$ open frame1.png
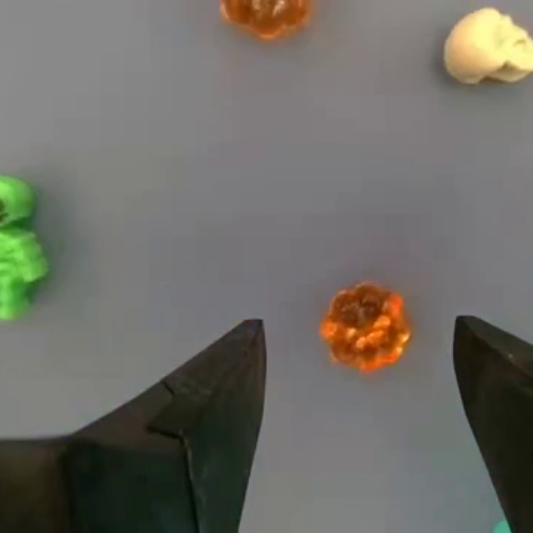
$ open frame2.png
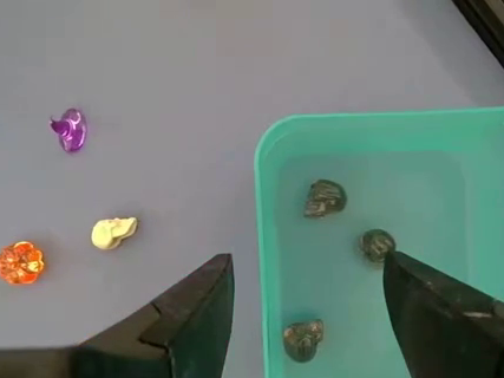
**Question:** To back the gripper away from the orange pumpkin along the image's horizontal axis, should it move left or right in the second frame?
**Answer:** right

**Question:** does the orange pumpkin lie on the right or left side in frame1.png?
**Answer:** right

